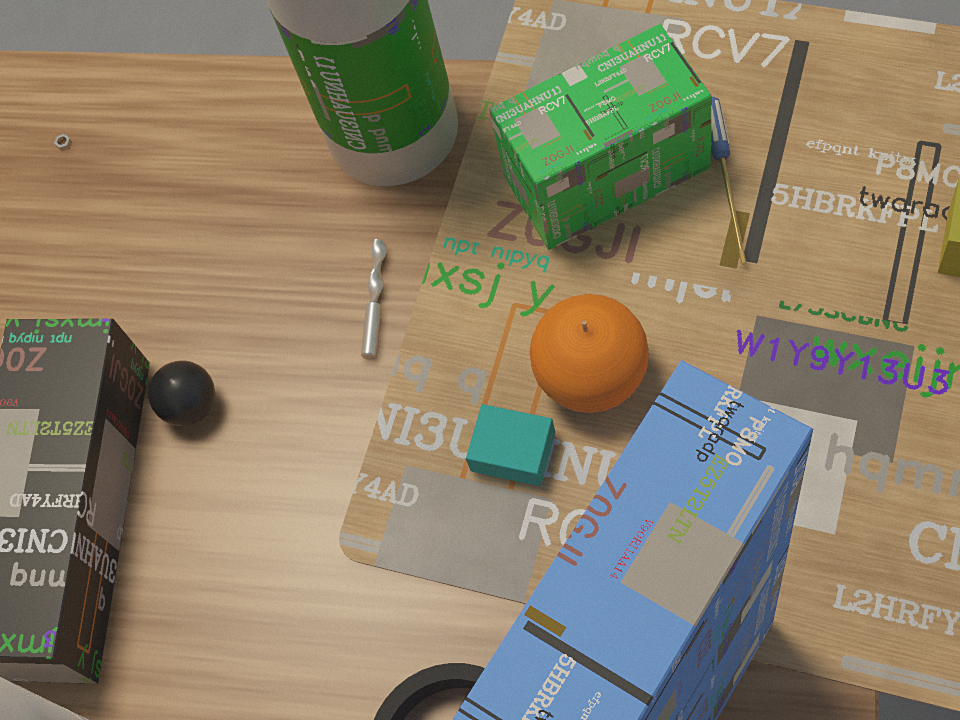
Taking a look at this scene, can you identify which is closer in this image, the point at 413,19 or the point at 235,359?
the point at 413,19

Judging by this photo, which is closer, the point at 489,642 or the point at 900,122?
the point at 489,642

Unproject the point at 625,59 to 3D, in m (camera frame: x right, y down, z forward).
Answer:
(0.086, -0.178, 0.862)

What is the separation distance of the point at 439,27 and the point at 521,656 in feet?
5.100

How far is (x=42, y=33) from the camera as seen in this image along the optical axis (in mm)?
2051

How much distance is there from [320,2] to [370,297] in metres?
0.204

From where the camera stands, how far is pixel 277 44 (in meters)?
1.989

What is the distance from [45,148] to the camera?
0.995 m

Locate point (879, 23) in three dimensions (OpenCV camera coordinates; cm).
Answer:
(25.9, -21.8, 94.5)

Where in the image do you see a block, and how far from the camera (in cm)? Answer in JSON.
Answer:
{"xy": [510, 445], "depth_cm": 83.6}

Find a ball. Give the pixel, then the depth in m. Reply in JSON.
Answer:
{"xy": [181, 393], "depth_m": 0.863}

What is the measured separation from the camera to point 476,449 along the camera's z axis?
838 millimetres

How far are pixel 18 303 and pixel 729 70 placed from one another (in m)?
0.485

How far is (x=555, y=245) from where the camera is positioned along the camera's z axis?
2.979 feet

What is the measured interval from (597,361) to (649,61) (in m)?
0.187

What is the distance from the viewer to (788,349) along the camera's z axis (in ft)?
2.827

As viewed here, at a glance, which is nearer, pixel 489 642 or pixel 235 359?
pixel 489 642

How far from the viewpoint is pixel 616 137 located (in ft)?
2.761

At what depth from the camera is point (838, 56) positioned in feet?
3.082
